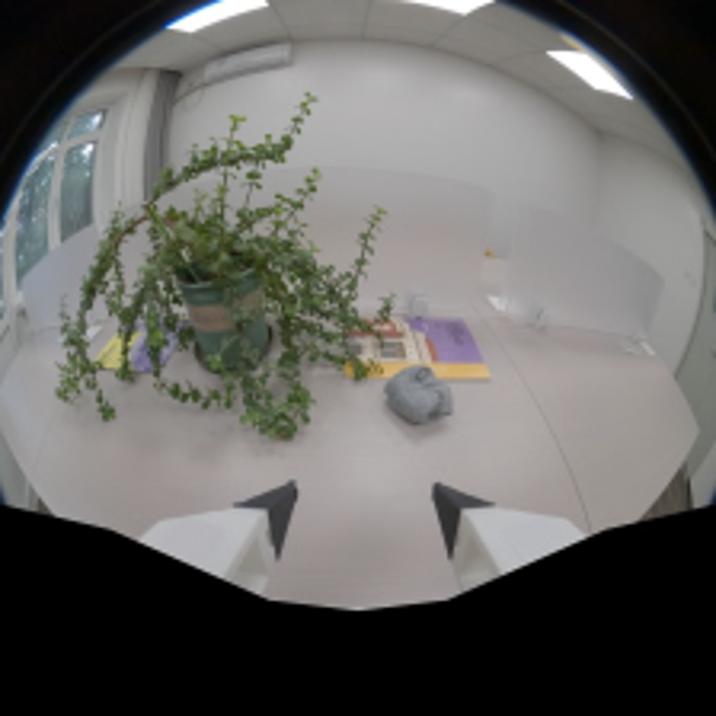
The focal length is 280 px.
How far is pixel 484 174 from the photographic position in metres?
1.637

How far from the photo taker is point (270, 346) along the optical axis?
1.623 ft

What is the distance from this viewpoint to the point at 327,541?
246 millimetres

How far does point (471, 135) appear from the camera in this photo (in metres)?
1.433

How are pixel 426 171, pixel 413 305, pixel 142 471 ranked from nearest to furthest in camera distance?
pixel 142 471
pixel 413 305
pixel 426 171

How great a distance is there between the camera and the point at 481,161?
1570 mm

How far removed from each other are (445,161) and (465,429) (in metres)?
2.051

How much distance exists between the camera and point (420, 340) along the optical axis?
53.1cm

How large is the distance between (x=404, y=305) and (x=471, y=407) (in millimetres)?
279

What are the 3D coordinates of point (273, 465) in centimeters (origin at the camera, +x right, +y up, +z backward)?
(-10.4, -12.9, -31.6)

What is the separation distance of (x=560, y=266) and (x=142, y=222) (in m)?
0.903

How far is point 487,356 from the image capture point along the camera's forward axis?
0.514 m

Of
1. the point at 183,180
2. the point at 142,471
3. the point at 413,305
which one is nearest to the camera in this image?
the point at 142,471

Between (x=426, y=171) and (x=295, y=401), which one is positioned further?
(x=426, y=171)

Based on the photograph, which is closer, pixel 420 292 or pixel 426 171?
pixel 420 292

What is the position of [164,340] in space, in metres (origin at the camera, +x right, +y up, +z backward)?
(-0.231, 0.023, -0.275)

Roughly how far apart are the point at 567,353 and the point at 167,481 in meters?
0.819

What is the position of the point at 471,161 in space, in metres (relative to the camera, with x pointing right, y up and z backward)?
(0.859, 1.509, -1.579)

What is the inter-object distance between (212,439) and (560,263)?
81.6 centimetres

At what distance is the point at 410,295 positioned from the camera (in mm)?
581

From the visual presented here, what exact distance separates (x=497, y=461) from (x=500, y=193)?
2259mm

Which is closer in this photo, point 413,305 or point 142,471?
point 142,471

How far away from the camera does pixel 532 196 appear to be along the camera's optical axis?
1.714 metres
